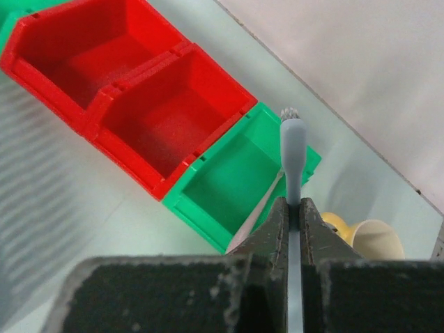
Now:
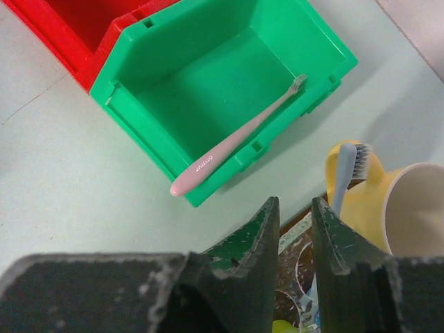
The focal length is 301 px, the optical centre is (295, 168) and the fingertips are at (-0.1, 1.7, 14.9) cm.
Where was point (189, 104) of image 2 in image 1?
[216, 195]
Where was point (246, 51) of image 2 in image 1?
[245, 152]
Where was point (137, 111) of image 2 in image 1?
[194, 208]
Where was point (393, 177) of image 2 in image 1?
[353, 231]
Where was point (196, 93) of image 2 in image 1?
[219, 187]
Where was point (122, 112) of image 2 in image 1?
[183, 210]
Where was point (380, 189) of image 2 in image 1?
[347, 239]
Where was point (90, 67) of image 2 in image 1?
[164, 185]
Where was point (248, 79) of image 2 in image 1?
[249, 171]
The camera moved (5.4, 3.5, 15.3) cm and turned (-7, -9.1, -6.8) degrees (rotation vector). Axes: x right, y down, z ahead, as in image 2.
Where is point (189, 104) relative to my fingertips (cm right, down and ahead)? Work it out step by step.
In image 1: (216, 195)
Lens distortion: small
Without the rotation = (216, 195) rotated by (7, 9.1, 6.8) degrees = (265, 151)
Shift in x = 265 - 189 = 76 px
Pixels from centre = 265 - 295 = -30 px
Depth = (focal length * move right - pixels from centre * move ahead) / shift = (301 * 5.4 - (-30) * 15.3) / 76 = (1625.4 - (-459)) / 76 = 2084.4 / 76 = 27.4 cm
Right of the camera = (x - centre x) * depth / focal length = (189 - 295) * 27.4 / 301 = -9.6 cm
Down from the camera = (y - centre y) * depth / focal length = (104 - 168) * 27.4 / 301 = -5.8 cm
Offset = (right, down, depth) - fingertips = (-9.6, -5.8, 27.4) - (-0.1, 1.7, 14.9) = (-9.5, -7.5, 12.5) cm
Between the fingers? no
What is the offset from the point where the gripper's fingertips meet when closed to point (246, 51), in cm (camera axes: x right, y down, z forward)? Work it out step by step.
In image 1: (245, 152)
Lens distortion: small
Without the rotation = (245, 152) rotated by (7, 9.1, 6.8) degrees = (297, 112)
Shift in y = 112 - 51 = 61 px
Pixels from centre = 112 - 168 = -56 px
Depth = (focal length * move down - pixels from centre * move ahead) / shift = (301 * 3.5 - (-56) * 15.3) / 61 = (1053.5 - (-856.8)) / 61 = 1910.3 / 61 = 31.3 cm
Right of the camera = (x - centre x) * depth / focal length = (246 - 295) * 31.3 / 301 = -5.1 cm
Down from the camera = (y - centre y) * depth / focal length = (51 - 168) * 31.3 / 301 = -12.2 cm
Offset = (right, down, depth) - fingertips = (-5.1, -12.2, 31.3) - (-0.1, 1.7, 14.9) = (-5.0, -13.9, 16.4) cm
Between the fingers? no
